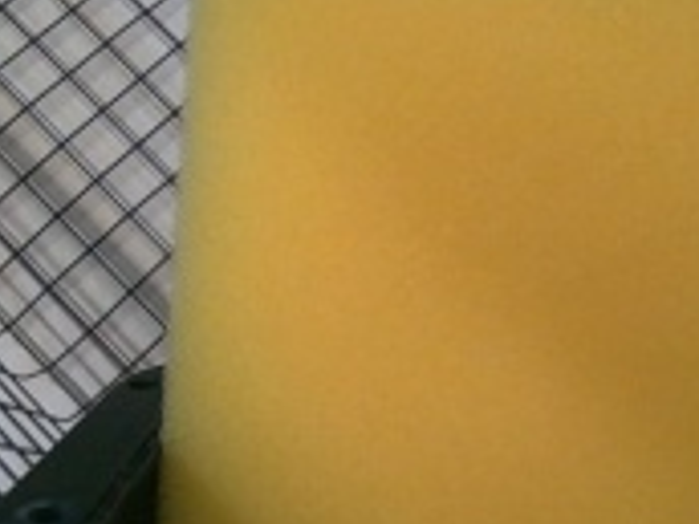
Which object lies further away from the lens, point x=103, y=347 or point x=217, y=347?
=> point x=103, y=347
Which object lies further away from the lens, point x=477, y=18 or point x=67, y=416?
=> point x=67, y=416
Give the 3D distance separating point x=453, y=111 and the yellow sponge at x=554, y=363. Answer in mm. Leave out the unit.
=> 22
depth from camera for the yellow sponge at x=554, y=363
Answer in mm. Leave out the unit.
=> 70
